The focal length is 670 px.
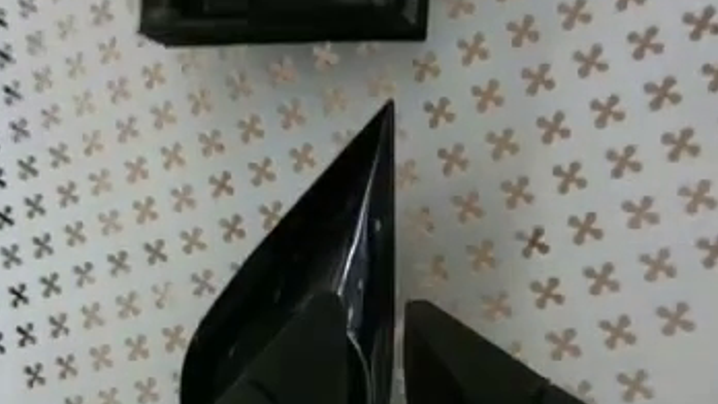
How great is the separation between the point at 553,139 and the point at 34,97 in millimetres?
143

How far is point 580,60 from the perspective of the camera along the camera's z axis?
0.150 metres

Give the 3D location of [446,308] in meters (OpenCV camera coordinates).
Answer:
(0.020, 0.024, 0.154)

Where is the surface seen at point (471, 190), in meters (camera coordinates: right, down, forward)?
(0.025, -0.003, 0.154)

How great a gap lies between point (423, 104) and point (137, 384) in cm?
10.4

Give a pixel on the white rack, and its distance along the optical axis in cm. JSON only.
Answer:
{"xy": [644, 102], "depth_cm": 14.6}

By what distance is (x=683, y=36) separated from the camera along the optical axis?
145 mm

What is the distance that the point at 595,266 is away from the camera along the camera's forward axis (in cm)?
14.6

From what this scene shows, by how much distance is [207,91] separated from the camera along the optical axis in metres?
0.174

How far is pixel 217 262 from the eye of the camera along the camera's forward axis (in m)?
0.170

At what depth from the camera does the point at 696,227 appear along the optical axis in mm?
141

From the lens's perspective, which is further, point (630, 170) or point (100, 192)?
point (100, 192)

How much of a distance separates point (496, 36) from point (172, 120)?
85 mm

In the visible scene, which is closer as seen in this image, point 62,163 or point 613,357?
point 613,357

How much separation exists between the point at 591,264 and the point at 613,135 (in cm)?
2.8

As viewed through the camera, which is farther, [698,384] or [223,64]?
[223,64]

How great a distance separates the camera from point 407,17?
14.0 centimetres

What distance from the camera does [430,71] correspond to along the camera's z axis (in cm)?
15.9
